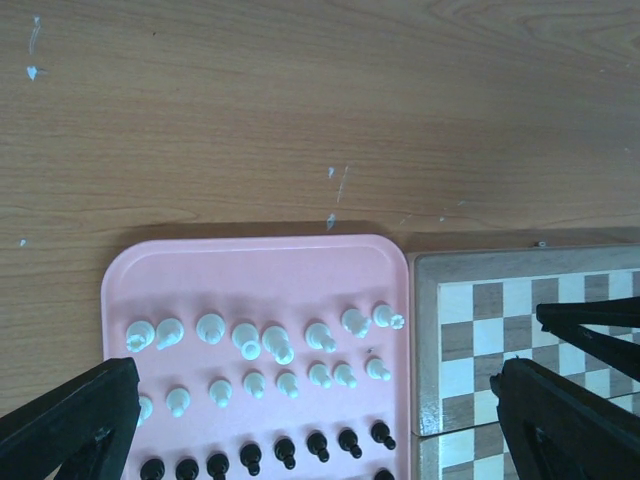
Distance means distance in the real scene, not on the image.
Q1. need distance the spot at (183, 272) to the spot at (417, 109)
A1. Roughly 0.227 m.

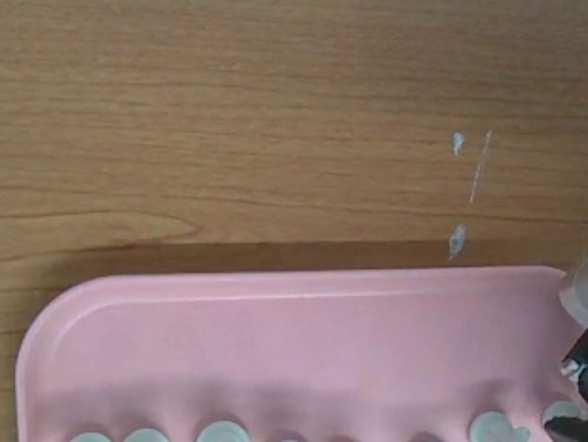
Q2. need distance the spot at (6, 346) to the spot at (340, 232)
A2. Roughly 0.125 m.

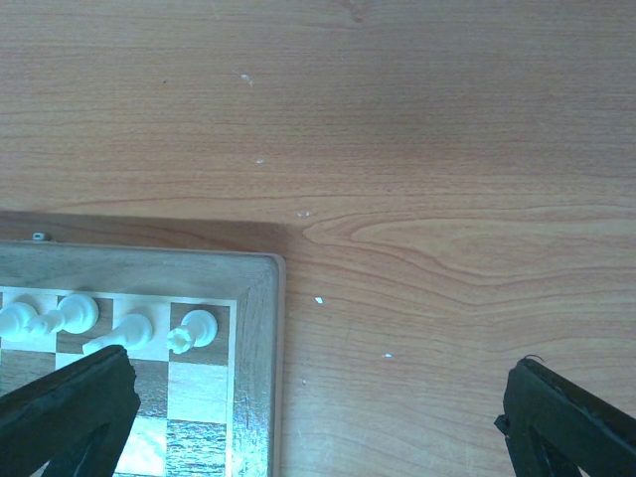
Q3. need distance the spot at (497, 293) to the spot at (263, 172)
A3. Roughly 0.141 m.

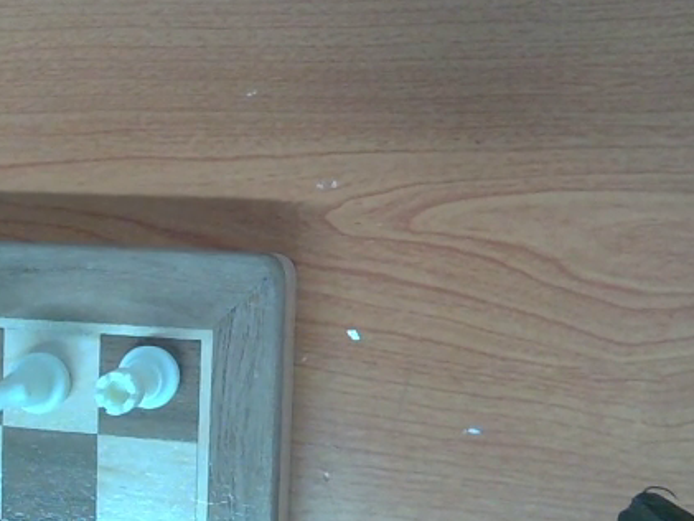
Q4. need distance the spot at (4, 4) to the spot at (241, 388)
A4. Roughly 0.151 m.

